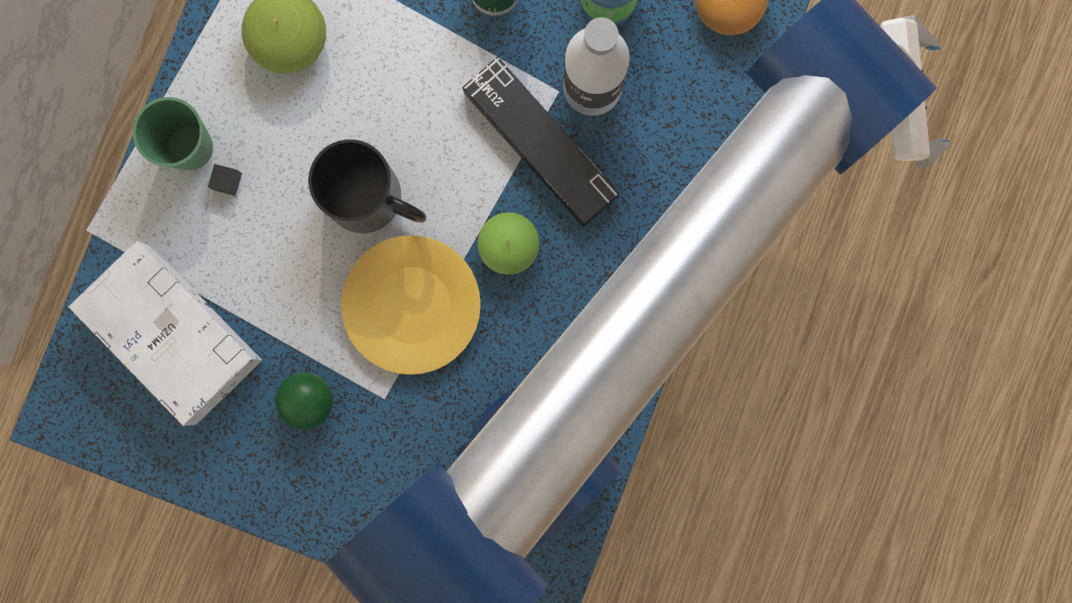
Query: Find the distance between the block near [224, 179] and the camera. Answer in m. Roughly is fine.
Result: 1.5
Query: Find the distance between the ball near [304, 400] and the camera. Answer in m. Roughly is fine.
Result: 1.5
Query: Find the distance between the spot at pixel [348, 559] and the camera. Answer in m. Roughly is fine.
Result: 1.0
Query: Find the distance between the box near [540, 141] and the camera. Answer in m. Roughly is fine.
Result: 1.5
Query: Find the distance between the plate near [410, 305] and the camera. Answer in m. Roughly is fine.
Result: 1.6
